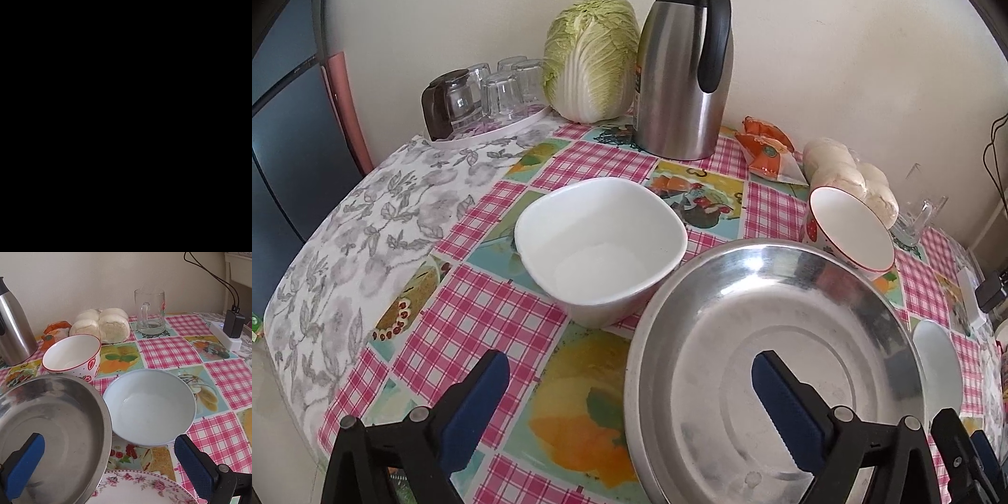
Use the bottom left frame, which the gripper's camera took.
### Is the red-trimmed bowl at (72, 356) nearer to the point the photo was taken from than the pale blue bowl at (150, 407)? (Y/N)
N.

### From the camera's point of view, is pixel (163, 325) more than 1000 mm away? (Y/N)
N.

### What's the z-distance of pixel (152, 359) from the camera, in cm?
32.4 cm.

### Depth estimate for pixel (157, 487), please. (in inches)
5.4 in.

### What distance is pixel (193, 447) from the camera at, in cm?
8.5 cm.

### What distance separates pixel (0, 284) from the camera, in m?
0.264 m.

